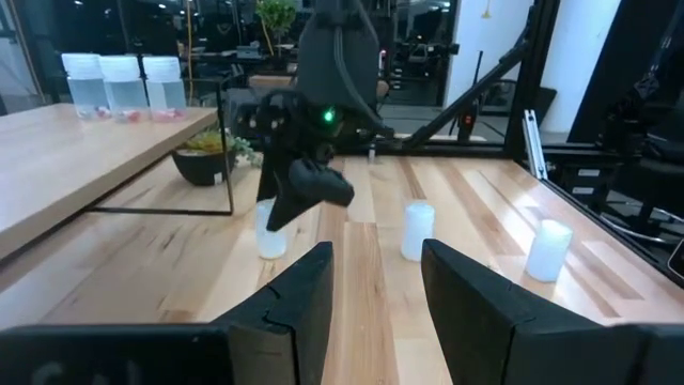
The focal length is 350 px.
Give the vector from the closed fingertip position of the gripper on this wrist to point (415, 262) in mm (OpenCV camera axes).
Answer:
(71, 58, 292)

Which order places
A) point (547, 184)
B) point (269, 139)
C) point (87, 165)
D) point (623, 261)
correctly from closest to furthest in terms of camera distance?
point (87, 165) → point (269, 139) → point (623, 261) → point (547, 184)

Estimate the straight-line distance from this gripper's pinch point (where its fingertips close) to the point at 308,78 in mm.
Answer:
184

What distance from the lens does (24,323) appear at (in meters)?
0.299

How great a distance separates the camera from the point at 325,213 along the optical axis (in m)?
0.506

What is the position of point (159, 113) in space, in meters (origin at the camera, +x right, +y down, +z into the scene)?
(-0.202, -0.090, 0.375)

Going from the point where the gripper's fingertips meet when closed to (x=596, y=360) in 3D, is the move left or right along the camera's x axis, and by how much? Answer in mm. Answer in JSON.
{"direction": "right", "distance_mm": 20}

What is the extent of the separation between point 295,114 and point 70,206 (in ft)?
0.570

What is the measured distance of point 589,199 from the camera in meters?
0.794

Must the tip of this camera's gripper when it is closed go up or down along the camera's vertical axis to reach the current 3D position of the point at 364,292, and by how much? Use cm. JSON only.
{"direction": "down", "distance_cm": 7.9}

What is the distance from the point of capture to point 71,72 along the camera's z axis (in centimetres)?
34.1

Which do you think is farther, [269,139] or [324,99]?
[269,139]

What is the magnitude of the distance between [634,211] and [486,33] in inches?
122.86

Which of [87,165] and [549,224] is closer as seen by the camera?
[87,165]

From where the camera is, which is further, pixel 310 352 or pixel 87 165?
pixel 87 165

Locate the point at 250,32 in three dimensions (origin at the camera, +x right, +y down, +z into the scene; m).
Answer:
(-0.983, -1.702, 3.579)

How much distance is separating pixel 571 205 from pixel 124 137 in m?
0.621

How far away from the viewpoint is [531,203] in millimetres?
562

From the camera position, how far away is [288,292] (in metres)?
0.071

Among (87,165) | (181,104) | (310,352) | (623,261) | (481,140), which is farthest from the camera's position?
(481,140)

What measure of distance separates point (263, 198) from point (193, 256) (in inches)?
4.07

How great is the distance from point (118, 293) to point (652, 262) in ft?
1.956

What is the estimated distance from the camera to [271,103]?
0.305 meters

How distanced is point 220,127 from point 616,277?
0.505 m

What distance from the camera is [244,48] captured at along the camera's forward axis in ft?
11.809

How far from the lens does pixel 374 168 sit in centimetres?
68.4

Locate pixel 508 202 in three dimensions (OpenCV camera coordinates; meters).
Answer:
(0.264, 0.010, 0.559)
